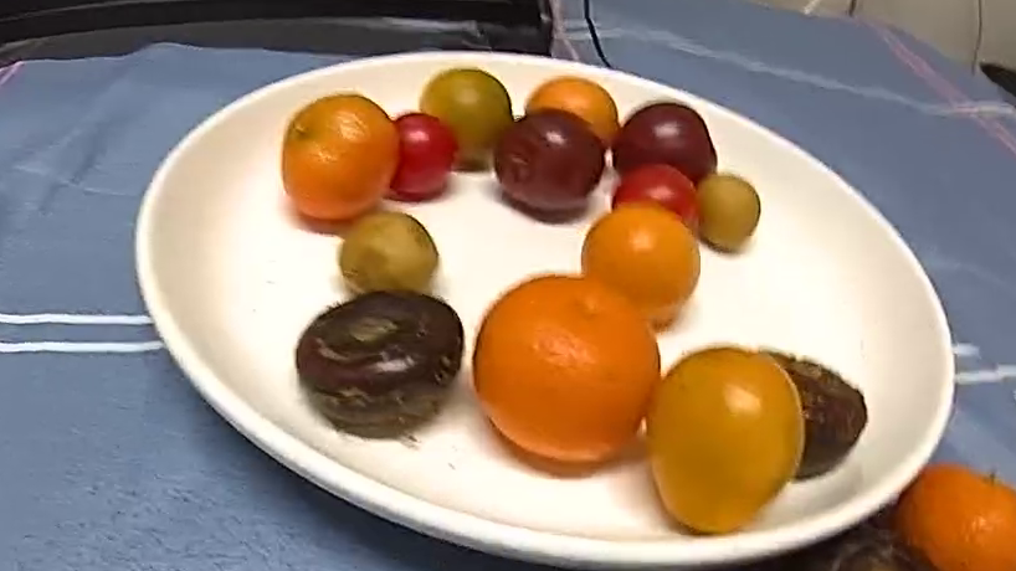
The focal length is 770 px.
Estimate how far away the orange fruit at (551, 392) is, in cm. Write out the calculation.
Actual size ≈ 4.3 cm
Opposite edges: (527, 453), (597, 282)
Size in pixels = sqrt((597 - 527)^2 + (453 - 282)^2) = 185 px
Distance from the camera = focal length * actual size / size in pixels = 770 * 4.3 / 185 = 17.9 cm
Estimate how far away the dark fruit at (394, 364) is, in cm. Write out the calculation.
Actual size ≈ 4.0 cm
Opposite edges: (296, 364), (460, 364)
Size in pixels = 460 - 296 = 164 px
Distance from the camera = focal length * actual size / size in pixels = 770 * 4.0 / 164 = 18.8 cm
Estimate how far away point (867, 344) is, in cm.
22.8
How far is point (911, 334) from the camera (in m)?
0.214
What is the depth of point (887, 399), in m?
0.202
